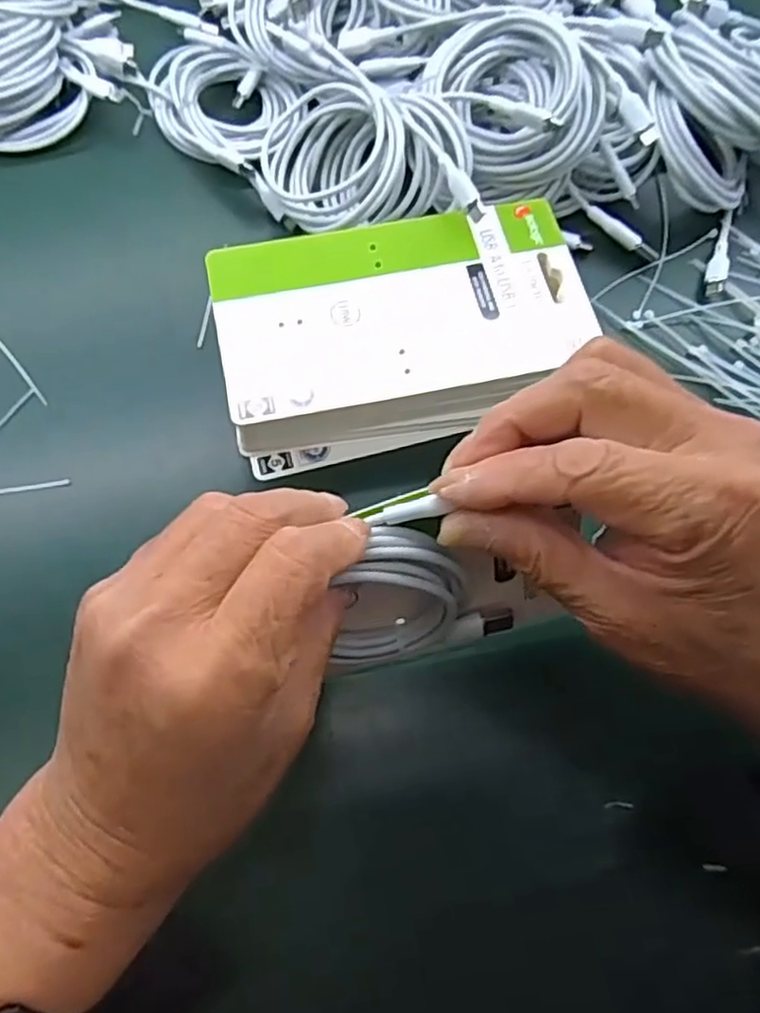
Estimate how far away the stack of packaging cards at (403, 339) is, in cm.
35.3
